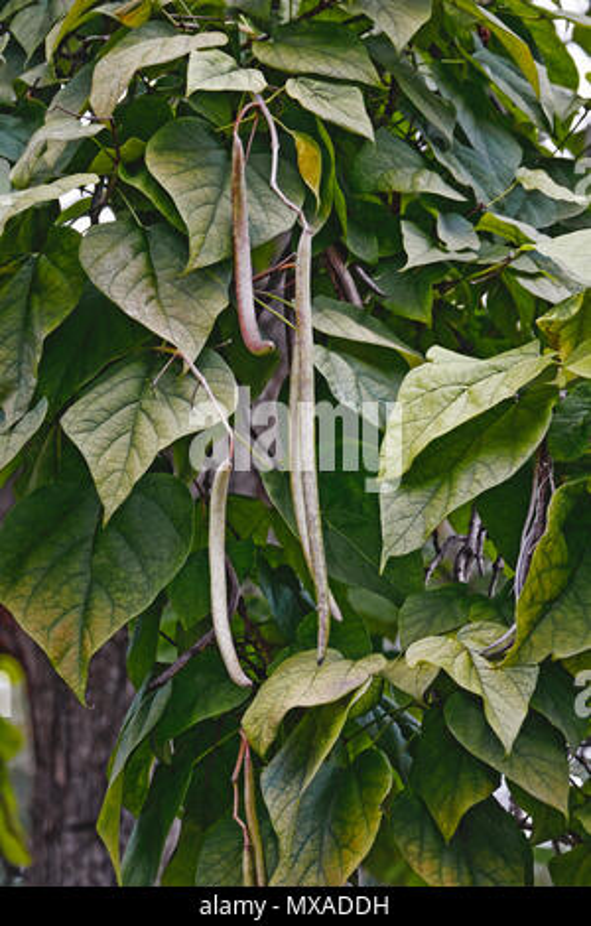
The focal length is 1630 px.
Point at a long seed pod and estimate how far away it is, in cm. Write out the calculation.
Pixel: (308, 440)
Edges: (304, 227), (320, 661)
Apparent span = sqrt((320 - 304)^2 + (661 - 227)^2) = 434 px
True span: about 34.0 cm
Distance = focal length * true span / apparent span = 1630 * 34.0 / 434 = 127.7 cm
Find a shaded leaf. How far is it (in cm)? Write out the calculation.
Pixel: (142, 416)
Edges: (85, 458), (223, 361)
Apparent span = sqrt((223 - 85)^2 + (458 - 361)^2) = 169 px
True span: about 13.5 cm
Distance = focal length * true span / apparent span = 1630 * 13.5 / 169 = 130.2 cm
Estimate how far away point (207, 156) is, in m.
1.399
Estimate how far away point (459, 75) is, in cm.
163.0
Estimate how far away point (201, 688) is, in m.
1.418
